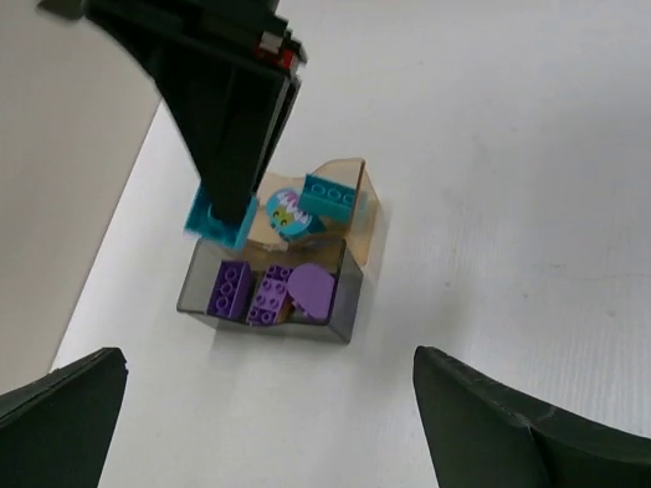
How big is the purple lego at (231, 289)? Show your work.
True size ≈ 6.4 cm
Endpoints: (222, 319), (240, 260)
Size in pixels = √((240 − 222)² + (319 − 260)²) = 62 px
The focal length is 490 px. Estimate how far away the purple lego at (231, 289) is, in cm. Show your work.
Depth = focal length × true size ÷ size in pixels = 490 × 6.4 ÷ 62 = 50.6 cm
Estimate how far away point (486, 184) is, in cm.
44.2
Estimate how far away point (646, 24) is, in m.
0.43
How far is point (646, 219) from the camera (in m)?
0.37
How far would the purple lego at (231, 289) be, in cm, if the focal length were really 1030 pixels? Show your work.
Depth = focal length × true size ÷ size in pixels = 1030 × 6.4 ÷ 62 = 106.3 cm
